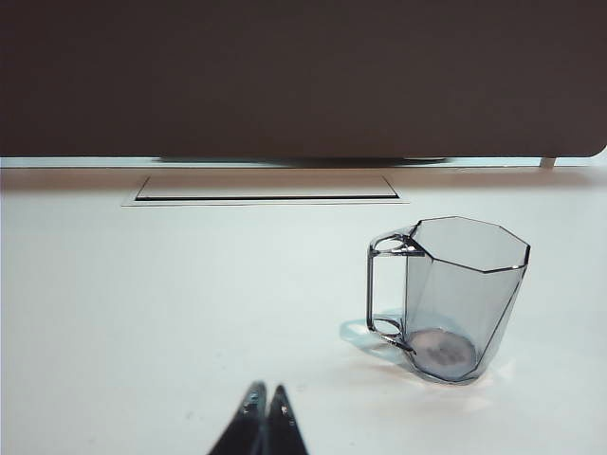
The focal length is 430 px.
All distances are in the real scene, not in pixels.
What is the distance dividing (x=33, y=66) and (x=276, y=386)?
58.0 cm

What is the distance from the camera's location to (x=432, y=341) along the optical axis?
0.304 metres

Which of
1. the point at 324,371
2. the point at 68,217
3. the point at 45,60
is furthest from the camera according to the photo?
the point at 45,60

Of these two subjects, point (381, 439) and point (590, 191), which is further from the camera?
point (590, 191)

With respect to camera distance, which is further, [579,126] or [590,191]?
[579,126]

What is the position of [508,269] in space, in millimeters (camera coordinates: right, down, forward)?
(121, 25, 265)

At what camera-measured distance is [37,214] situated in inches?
21.48

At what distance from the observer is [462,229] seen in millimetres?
331

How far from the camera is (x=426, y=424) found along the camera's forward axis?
0.940 ft

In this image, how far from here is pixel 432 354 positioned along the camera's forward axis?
1.013 feet

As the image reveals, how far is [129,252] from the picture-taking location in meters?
0.470

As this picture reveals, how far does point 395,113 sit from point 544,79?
24.1 cm

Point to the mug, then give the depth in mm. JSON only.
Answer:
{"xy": [455, 300], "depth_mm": 279}

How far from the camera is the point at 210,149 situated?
697 millimetres

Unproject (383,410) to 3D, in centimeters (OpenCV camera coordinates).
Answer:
(4.9, 12.4, 29.4)

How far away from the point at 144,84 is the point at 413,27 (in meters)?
0.400

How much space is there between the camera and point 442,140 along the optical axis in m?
0.727

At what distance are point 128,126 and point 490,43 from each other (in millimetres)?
564
